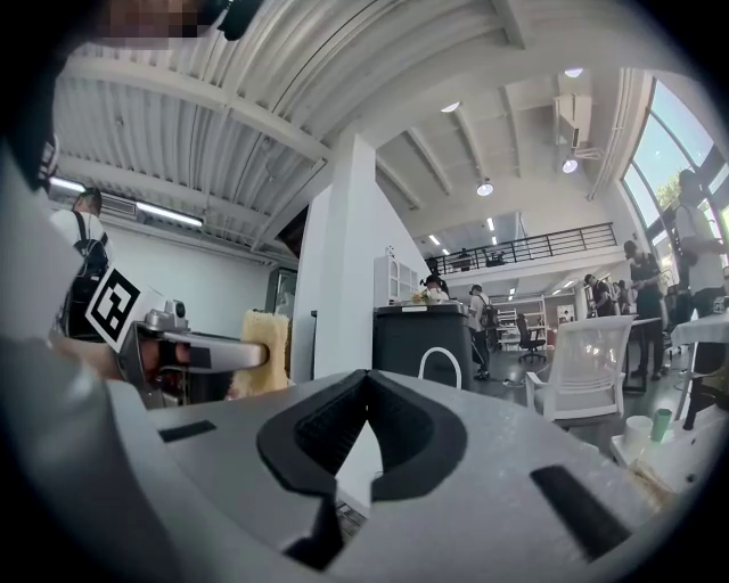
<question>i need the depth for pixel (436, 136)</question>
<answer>3.71 metres</answer>
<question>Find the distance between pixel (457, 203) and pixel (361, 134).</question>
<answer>5.83 metres</answer>
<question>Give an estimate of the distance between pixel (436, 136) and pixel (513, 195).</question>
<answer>3.24 metres</answer>
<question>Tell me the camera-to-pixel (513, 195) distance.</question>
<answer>4.37 metres</answer>
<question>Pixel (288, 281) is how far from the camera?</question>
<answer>2.46 metres</answer>
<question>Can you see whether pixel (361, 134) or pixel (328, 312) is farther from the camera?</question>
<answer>pixel (361, 134)</answer>
